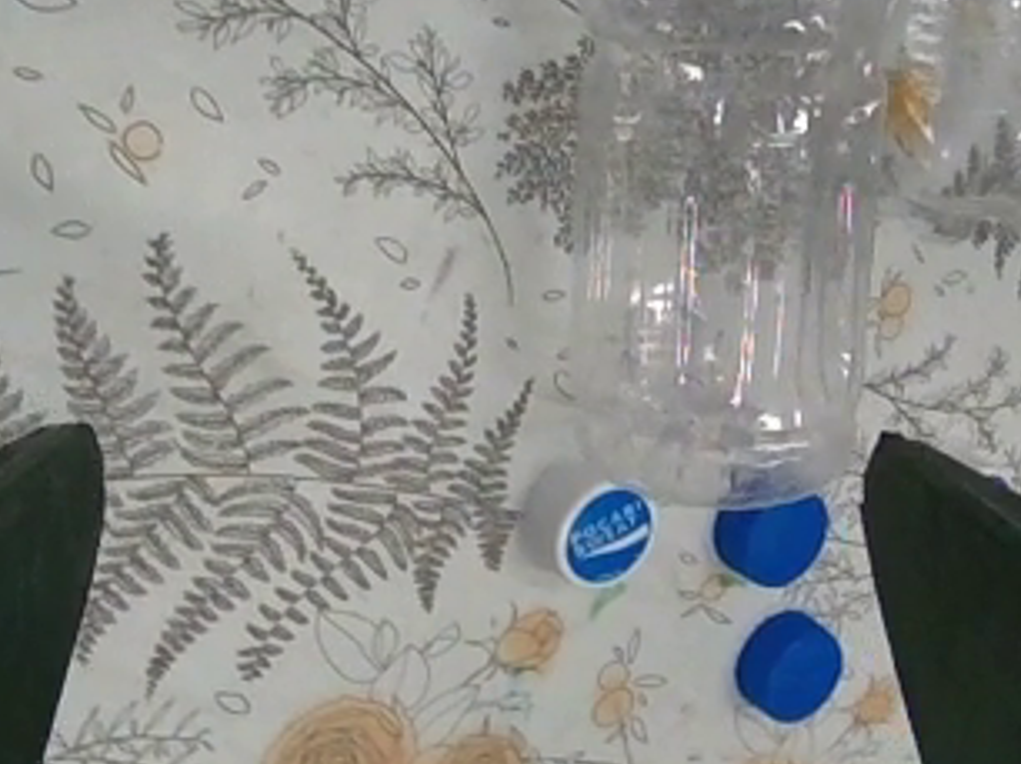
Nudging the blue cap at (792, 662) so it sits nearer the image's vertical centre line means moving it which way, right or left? left
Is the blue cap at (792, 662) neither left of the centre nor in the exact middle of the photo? yes
